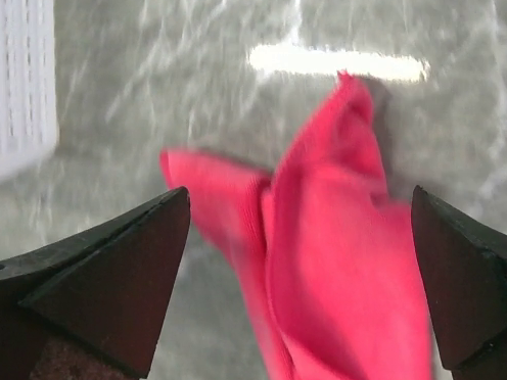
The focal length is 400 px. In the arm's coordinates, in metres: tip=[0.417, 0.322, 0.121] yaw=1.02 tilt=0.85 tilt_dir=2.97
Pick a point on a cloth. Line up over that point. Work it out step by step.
Cloth: pixel (315, 238)
Going straight down, the gripper lands at: (354, 173)
Offset right in the picture ≈ -0.024 m
Offset up in the picture ≈ -0.039 m
Picture right, in the arm's axes = (cos(yaw), sin(yaw)) = (cos(1.02), sin(1.02)) = (0.523, 0.852)
Picture up, in the arm's axes = (-sin(yaw), cos(yaw)) = (-0.852, 0.523)
Move = offset right · picture right + offset up · picture up = -0.024 · (0.523, 0.852) + (-0.039) · (-0.852, 0.523) = (0.021, -0.041) m
Goal = tip + move = (0.417, 0.322) + (0.021, -0.041) = (0.438, 0.281) m
Length of the move = √(0.021² + (-0.041)²) = 0.046 m
Lined up before moving (within 0.02 m)? 0.046 ≥ 0.02, so no
